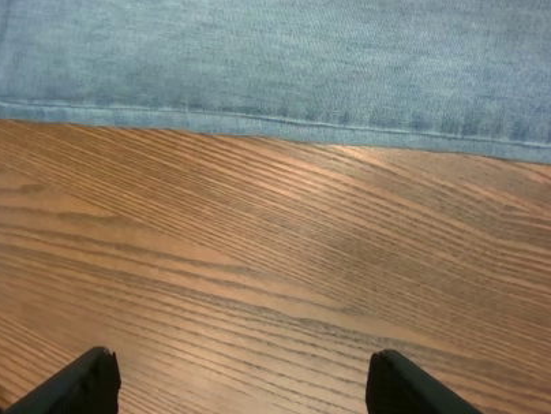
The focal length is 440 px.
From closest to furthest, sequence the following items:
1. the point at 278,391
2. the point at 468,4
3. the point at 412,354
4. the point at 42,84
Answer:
the point at 468,4 < the point at 412,354 < the point at 278,391 < the point at 42,84

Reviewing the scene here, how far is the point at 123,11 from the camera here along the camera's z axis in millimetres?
306

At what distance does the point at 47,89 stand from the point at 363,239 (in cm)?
25.9

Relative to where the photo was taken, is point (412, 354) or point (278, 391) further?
point (278, 391)

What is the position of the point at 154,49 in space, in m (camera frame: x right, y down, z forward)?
(-0.084, -0.109, 0.303)

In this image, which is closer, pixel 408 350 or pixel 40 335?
pixel 408 350

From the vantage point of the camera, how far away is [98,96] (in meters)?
0.317

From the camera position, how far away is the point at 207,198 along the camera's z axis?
0.305 metres

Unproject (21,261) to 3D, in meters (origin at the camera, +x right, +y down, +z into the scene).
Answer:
(-0.210, 0.045, 0.348)

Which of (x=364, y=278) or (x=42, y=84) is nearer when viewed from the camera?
(x=364, y=278)

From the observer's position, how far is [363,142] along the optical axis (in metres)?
0.277

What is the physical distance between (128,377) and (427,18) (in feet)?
1.055

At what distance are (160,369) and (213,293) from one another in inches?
3.01

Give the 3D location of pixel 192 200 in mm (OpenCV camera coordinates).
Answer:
(-58, -5, 307)

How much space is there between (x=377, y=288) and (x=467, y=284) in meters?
0.052

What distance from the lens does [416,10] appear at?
0.263 m

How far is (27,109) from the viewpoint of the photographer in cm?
33.3

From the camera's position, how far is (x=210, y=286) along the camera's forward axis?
310 mm

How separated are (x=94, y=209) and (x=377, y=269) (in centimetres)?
20.9

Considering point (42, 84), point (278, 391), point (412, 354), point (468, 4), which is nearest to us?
point (468, 4)

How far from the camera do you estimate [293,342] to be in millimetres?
299

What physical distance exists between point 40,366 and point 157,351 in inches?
4.50

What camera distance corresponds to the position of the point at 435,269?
0.897 ft
